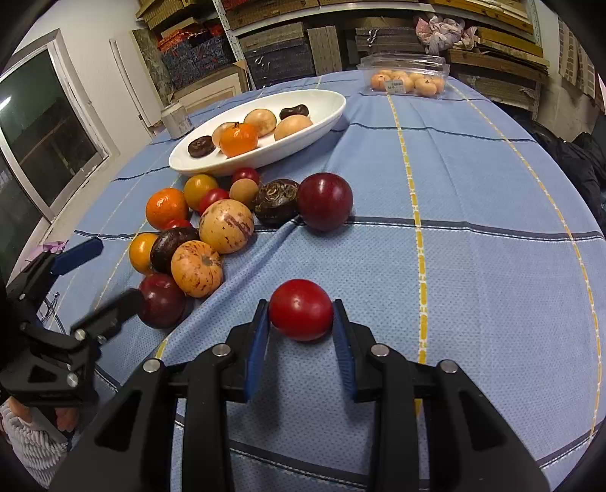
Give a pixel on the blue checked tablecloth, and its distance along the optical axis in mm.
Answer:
(473, 265), 121 mm

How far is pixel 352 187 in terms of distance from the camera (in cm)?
19.4

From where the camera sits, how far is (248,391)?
0.061 meters

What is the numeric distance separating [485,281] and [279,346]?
0.442 feet

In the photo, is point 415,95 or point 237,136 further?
point 415,95

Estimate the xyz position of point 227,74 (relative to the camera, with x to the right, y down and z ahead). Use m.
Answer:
(-0.431, -1.046, 1.056)

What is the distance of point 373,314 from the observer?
0.124 m

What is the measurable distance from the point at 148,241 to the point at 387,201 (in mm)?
208

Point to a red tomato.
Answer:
(302, 309)

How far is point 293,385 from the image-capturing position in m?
0.109

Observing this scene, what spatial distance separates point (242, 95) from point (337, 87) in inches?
12.34

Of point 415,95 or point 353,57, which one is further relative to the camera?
point 353,57

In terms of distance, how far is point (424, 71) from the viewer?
0.294 m

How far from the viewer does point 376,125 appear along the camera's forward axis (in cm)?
26.0

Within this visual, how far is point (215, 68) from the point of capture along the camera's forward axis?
3.727 ft

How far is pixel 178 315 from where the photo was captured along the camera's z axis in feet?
0.469

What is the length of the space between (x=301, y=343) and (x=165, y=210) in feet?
0.585

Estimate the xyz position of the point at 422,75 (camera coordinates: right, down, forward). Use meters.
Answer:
(0.232, -0.328, 0.302)

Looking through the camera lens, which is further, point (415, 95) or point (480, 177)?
point (415, 95)
